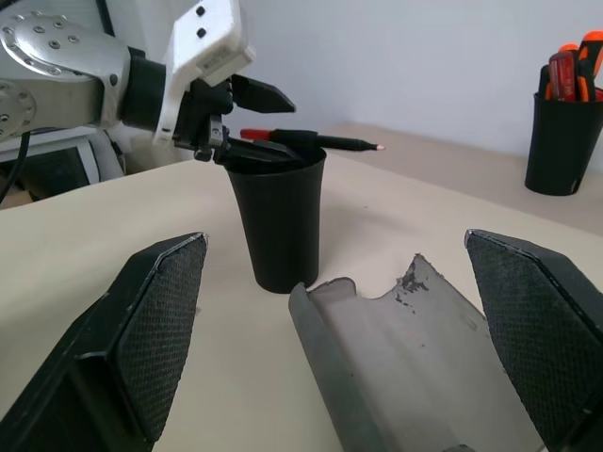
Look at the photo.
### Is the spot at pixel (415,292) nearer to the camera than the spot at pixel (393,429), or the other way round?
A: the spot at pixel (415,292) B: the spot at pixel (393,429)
B

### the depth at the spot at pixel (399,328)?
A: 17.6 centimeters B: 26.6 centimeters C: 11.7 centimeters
B

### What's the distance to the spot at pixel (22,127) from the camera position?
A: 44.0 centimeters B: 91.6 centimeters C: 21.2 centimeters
C

